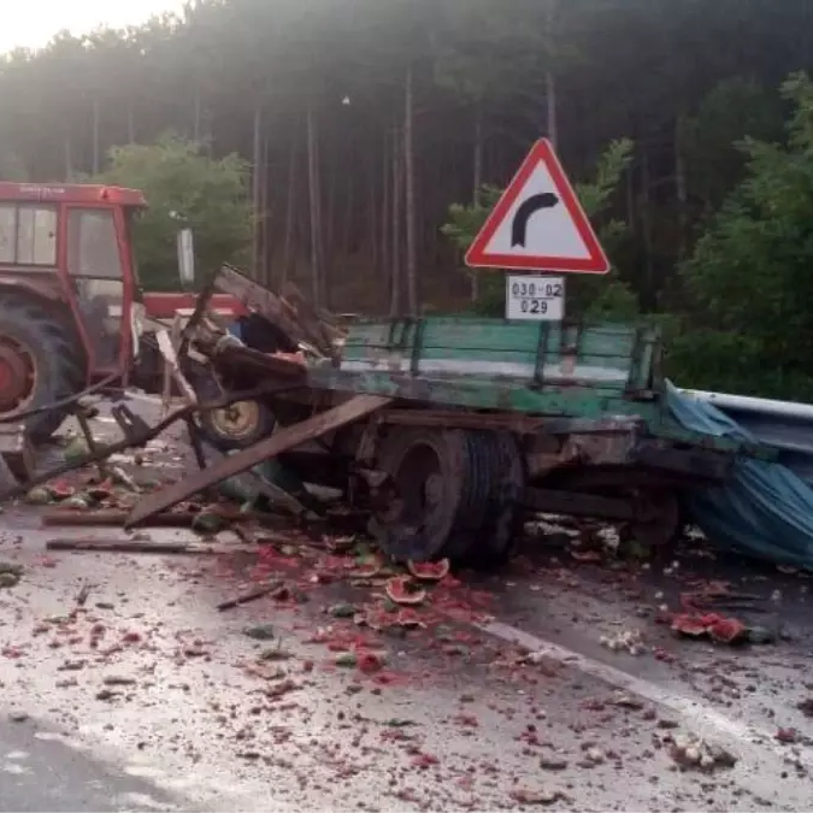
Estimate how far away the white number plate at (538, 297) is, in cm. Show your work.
Opposite edges: (505, 297), (564, 297)
Actual size ≈ 35.1 cm
Apparent size = 564 − 505 = 59 px
Focal length ≈ 1550 px
Depth = focal length × actual size ÷ apparent size = 1550 × 35.1 ÷ 59 = 922.1 cm
